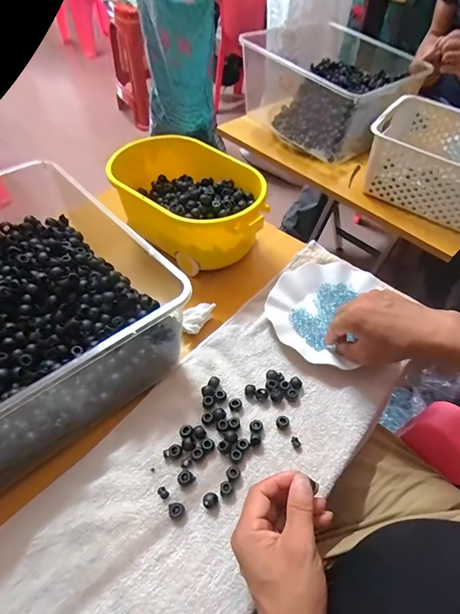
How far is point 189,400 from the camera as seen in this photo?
401mm

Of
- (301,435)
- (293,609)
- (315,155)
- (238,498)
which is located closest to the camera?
(293,609)

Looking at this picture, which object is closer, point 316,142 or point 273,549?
point 273,549

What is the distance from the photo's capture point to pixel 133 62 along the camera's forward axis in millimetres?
1840

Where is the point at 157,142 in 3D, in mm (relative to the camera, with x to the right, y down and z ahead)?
(-108, -247, 605)

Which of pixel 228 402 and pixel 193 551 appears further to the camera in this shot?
pixel 228 402

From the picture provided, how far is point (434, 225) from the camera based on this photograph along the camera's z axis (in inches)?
26.00

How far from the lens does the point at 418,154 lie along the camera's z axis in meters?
0.600

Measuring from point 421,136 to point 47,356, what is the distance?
31.95 inches

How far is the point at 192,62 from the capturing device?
4.270 feet

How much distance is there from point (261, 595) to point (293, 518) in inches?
2.30

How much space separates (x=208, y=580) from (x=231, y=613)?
1.35 inches

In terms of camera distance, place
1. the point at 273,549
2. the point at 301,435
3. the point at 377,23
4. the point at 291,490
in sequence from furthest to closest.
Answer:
the point at 377,23 → the point at 301,435 → the point at 291,490 → the point at 273,549

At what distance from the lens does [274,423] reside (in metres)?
0.386

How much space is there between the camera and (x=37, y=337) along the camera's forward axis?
16.14 inches

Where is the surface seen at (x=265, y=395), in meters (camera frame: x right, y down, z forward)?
(0.045, 0.111, 0.407)

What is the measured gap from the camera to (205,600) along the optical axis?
10.83 inches

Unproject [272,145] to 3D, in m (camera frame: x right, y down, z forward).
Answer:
(0.101, -0.346, 0.829)

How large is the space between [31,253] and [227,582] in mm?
428

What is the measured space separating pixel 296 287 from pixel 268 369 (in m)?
0.140

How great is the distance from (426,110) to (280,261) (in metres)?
0.444

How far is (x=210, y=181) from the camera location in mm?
604

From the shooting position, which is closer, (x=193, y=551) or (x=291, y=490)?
(x=291, y=490)
